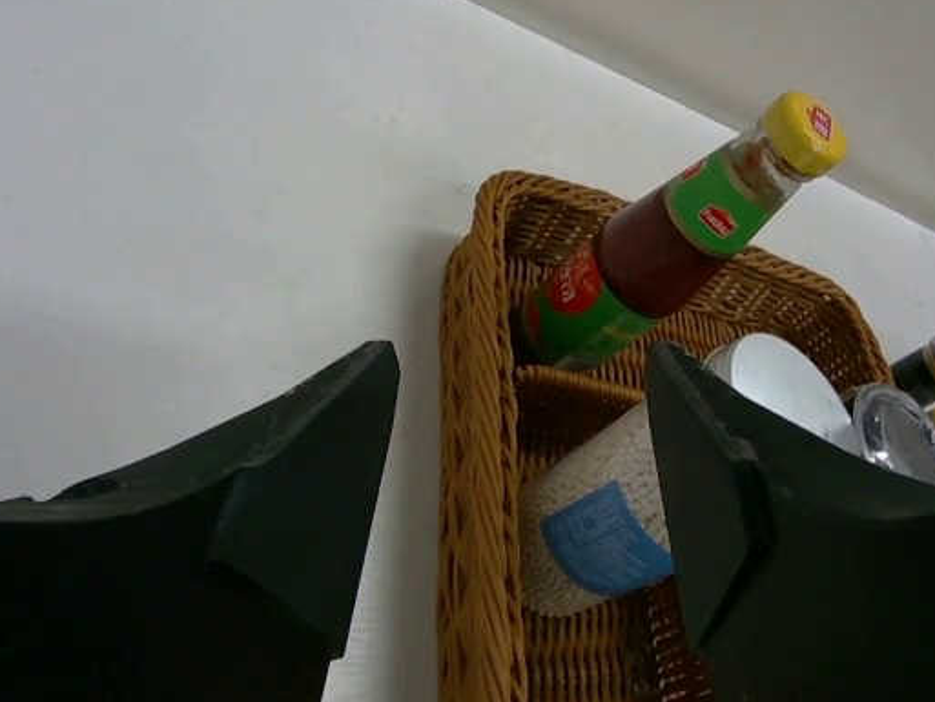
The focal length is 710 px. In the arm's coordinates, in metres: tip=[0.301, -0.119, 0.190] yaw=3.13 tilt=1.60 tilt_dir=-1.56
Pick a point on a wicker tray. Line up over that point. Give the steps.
Wicker tray: pixel (511, 418)
Going straight down, the gripper lands at: (281, 594)
Offset right in the picture ≈ 0.061 m
Offset up in the picture ≈ 0.062 m
Picture right, in the arm's axes = (cos(yaw), sin(yaw)) = (cos(3.13), sin(3.13)) = (-1.000, 0.012)
Picture up, in the arm's axes = (-sin(yaw), cos(yaw)) = (-0.012, -1.000)
Move = offset right · picture right + offset up · picture up = 0.061 · (-1.000, 0.012) + 0.062 · (-0.012, -1.000) = (-0.062, -0.061) m
New position = tip + move = (0.301, -0.119) + (-0.062, -0.061) = (0.239, -0.180) m
Length of the move = √((-0.062)² + (-0.061)²) = 0.087 m
Lined up already (within 0.02 m)? 0.087 ≥ 0.02, so no
